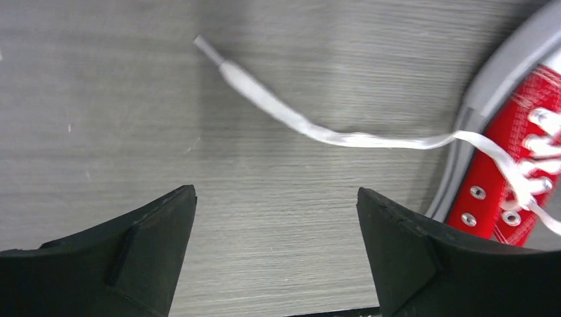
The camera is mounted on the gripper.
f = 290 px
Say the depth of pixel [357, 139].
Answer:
About 20.4 cm
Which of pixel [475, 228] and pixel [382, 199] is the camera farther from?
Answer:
Pixel [475, 228]
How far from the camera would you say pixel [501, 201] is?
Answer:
About 18.8 cm
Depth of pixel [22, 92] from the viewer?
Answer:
About 15.3 cm
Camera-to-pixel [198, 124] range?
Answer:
About 17.9 cm
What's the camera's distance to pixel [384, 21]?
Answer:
About 17.6 cm
